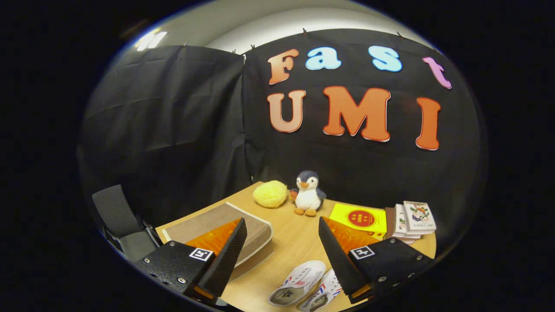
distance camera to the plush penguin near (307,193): 24.3in
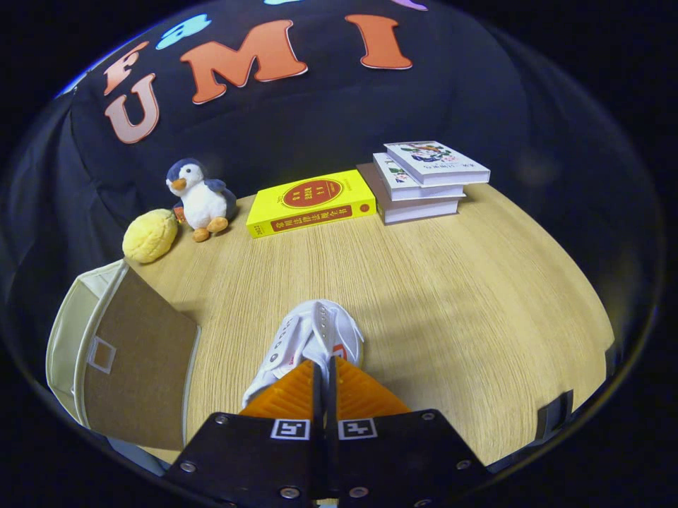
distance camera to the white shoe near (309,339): 6.1in
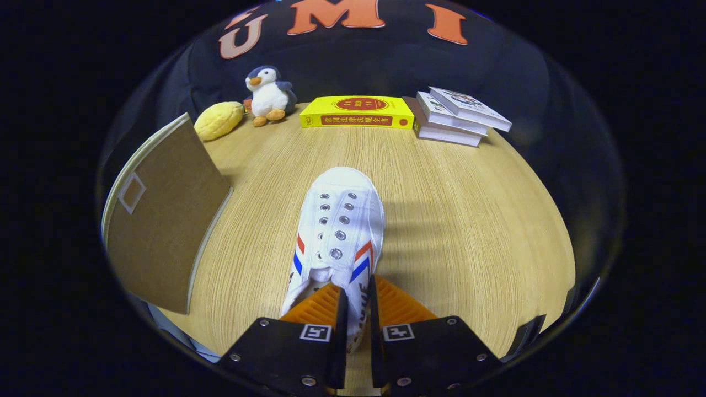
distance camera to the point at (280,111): 15.4in
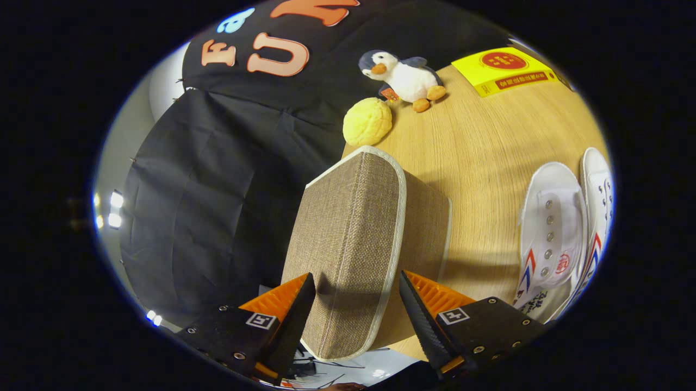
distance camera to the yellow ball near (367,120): 16.3in
